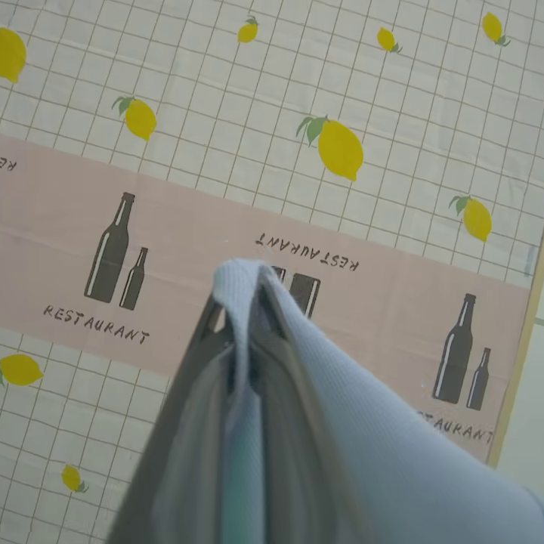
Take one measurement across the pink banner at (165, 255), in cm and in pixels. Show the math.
True size ~ 29.8 cm
Edges: (133, 364), (185, 188)
Size in the image = sqrt((185 - 133)**2 + (364 - 188)**2) = 184 px
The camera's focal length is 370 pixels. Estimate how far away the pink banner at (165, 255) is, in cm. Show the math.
Distance = focal length * true size / size in the image = 370 * 29.8 / 184 = 59.9 cm
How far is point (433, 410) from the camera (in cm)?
60.0
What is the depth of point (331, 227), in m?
0.614
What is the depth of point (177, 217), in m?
0.604
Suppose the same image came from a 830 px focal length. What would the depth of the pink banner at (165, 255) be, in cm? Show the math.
Distance = focal length * true size / size in the image = 830 * 29.8 / 184 = 134.4 cm
